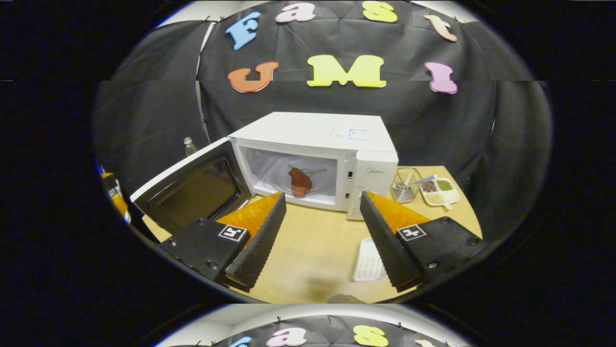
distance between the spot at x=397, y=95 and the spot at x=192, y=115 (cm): 95
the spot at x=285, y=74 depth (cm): 55
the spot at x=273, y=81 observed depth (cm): 56
